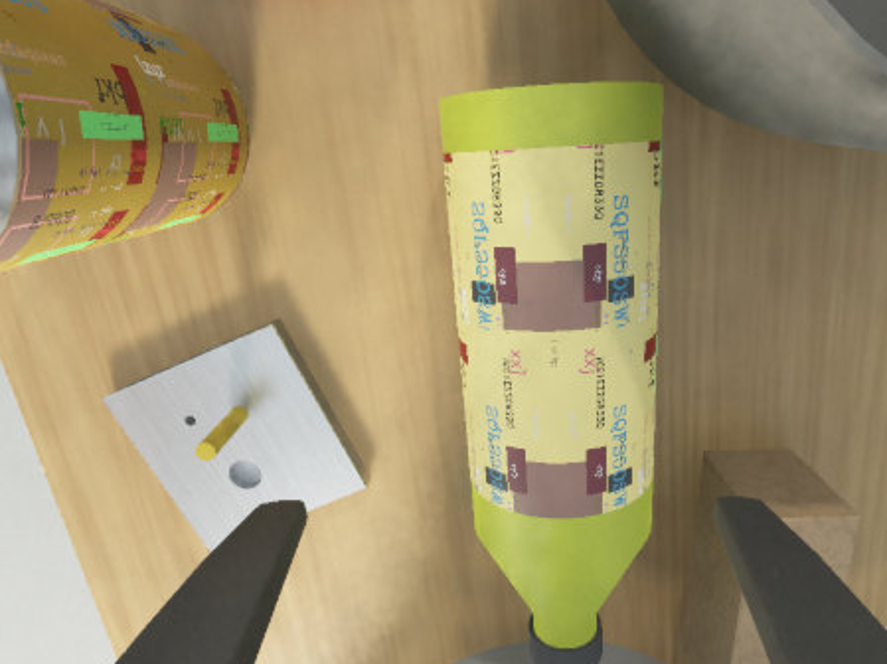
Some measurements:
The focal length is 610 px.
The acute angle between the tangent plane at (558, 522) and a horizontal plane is 9 deg.
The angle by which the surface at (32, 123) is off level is 90 deg.
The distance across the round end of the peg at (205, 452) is 0.7 cm.
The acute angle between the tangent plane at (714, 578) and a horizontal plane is 90 deg.
